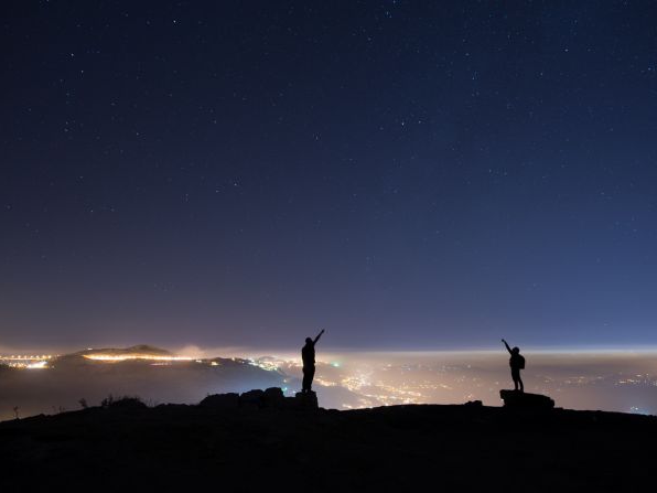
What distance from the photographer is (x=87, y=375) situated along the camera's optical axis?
214 feet

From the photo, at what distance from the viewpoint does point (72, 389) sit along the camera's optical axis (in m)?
56.3

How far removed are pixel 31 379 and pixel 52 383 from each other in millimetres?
2931

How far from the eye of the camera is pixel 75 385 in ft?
193

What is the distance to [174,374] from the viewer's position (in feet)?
250

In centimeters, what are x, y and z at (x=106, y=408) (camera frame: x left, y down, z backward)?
(618, 452, -1154)

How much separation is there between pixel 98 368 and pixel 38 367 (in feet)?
28.8

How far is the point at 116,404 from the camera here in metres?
12.2

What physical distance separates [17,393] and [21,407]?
6.20 m

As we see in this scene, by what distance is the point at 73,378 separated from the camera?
61.8 metres

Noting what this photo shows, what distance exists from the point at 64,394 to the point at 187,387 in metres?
21.0

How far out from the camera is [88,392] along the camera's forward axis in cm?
5775

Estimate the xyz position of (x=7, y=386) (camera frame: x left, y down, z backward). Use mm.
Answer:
(39941, 17456, -51574)

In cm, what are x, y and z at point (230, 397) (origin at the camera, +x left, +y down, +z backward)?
(325, 504, -1381)

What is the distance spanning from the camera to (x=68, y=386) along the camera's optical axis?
57.4 m

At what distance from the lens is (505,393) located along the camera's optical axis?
51.0ft

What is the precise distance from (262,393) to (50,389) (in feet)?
179
